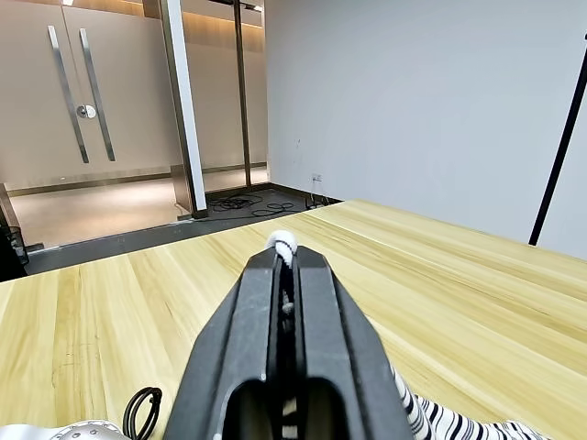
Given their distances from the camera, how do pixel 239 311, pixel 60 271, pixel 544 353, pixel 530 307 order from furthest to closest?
pixel 60 271 → pixel 530 307 → pixel 544 353 → pixel 239 311

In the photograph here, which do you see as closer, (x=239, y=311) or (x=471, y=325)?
(x=239, y=311)

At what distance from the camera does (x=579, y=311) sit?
0.47 metres

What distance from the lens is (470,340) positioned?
415mm

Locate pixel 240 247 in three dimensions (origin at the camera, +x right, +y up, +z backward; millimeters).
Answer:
(-133, -27, -722)

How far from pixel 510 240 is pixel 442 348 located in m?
0.51

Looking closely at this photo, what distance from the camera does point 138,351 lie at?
409 mm

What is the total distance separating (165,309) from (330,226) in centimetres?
51.0

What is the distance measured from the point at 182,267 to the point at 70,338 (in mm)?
239

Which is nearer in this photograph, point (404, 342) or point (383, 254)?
point (404, 342)

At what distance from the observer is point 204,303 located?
511 mm

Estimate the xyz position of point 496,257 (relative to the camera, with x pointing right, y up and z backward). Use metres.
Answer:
(0.476, -0.047, -0.648)

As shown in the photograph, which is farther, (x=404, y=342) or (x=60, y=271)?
(x=60, y=271)

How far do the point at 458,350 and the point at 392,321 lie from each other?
97 mm

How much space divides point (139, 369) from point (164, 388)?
0.05 metres

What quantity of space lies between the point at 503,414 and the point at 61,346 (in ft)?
1.96

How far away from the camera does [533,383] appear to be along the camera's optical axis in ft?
1.13

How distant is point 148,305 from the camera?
1.664ft

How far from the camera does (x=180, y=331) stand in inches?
17.58

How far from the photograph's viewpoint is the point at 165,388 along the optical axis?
1.155ft

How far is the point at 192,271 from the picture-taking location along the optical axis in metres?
0.61

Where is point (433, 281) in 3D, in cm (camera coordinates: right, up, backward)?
(28.4, -9.1, -56.0)

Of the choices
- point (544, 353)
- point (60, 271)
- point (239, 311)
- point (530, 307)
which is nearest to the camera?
point (239, 311)
